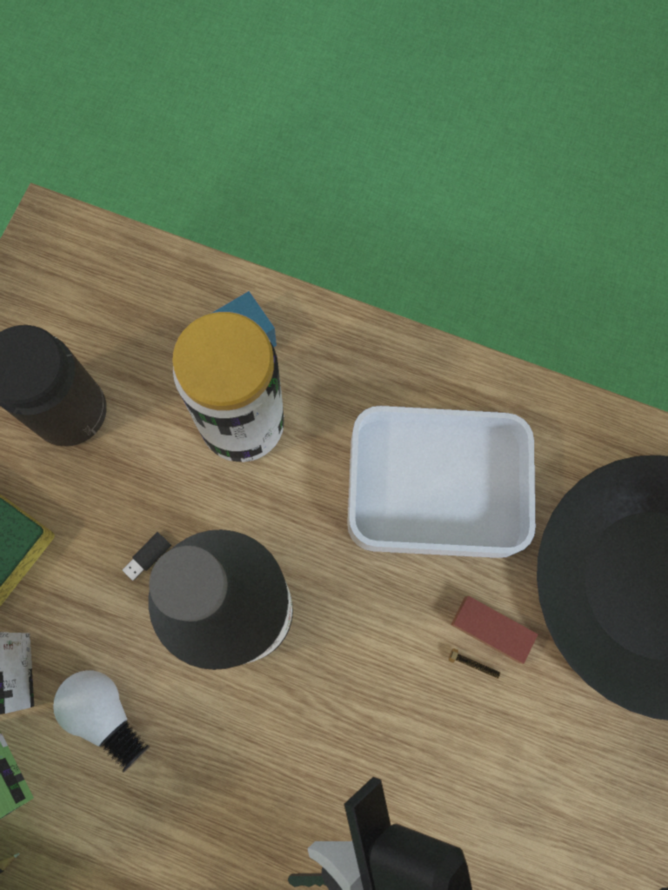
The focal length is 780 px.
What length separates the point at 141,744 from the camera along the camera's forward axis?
0.559 metres

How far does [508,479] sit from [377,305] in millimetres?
753

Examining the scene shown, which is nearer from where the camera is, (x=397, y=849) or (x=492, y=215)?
(x=397, y=849)

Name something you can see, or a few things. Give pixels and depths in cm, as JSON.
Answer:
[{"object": "bolt", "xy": [472, 663], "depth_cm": 60.0}, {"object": "bulb", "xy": [97, 716], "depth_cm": 55.1}]

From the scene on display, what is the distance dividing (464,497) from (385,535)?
2.84 inches

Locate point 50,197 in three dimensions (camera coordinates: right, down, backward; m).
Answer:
(-0.250, -0.219, -0.694)

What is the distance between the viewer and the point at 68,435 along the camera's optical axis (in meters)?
0.606

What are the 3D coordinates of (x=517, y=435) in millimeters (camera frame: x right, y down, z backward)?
(150, -8, -644)

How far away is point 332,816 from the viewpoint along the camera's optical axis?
0.577 meters

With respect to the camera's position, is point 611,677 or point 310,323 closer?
point 611,677

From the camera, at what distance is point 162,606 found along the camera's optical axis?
1.040ft

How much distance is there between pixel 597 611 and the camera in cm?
61.6

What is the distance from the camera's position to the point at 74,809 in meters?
0.573

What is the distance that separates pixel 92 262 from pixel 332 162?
83.3 centimetres

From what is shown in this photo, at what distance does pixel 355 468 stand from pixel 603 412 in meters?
0.221

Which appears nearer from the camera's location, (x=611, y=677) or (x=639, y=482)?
(x=611, y=677)

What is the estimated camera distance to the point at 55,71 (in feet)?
4.706

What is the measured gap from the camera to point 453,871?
328 mm
